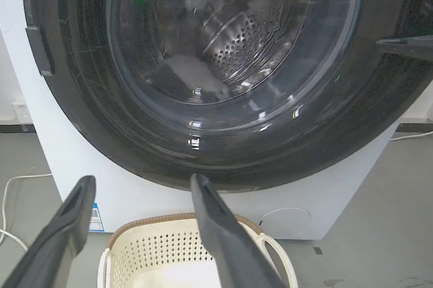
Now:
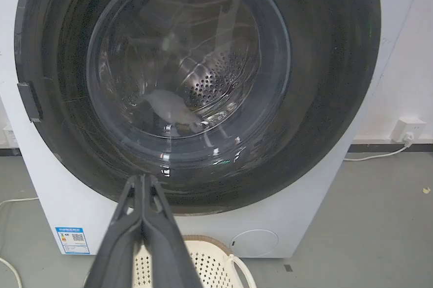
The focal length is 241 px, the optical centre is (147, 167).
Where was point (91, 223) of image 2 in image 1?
[109, 199]
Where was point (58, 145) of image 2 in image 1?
[72, 106]
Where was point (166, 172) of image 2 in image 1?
[195, 142]
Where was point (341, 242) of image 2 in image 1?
[375, 225]
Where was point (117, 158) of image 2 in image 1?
[138, 122]
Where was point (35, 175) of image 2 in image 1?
[46, 143]
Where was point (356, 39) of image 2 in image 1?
out of view
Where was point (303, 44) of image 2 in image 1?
out of view
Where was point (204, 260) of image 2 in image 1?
hidden
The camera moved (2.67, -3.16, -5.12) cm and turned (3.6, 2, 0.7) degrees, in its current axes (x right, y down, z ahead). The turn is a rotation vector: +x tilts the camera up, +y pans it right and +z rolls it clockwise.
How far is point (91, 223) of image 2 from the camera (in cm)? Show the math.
Same point in image 1: (109, 199)
Lens distortion: small
Corrected for the turn = (109, 199) rotated by (-3.6, -2, -0.7) degrees = (100, 215)
Parallax in x = 100 - 91 = 9 px, too small to triangulate
Estimated depth ≈ 57.1 cm
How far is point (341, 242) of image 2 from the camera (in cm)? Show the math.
Same point in image 1: (375, 225)
Lens distortion: too large to triangulate
Estimated depth ≈ 67.7 cm
